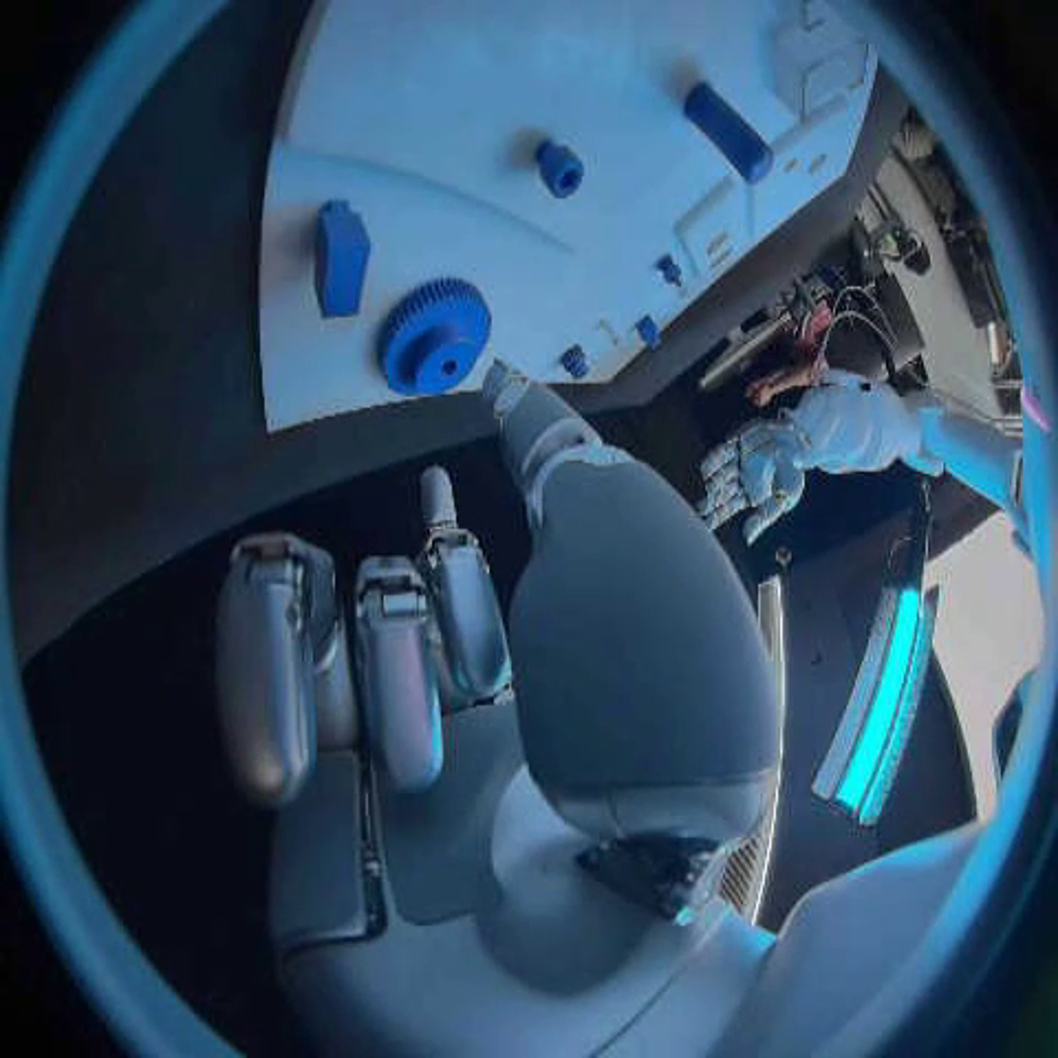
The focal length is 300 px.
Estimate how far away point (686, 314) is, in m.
0.317
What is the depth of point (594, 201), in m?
0.110
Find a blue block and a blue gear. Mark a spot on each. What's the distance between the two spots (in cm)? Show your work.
Blue block: pixel (342, 247), depth ≈ 5.8 cm
Blue gear: pixel (439, 331), depth ≈ 12.5 cm
Gap in the image plane ≈ 1.7 cm
Depth gap = 12.5 − 5.8 = 6.7 cm
Distance = √(gap in the image plane² + depth gap²) = √(1.7² + 6.7²) = 6.9 cm
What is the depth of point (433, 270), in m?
0.108
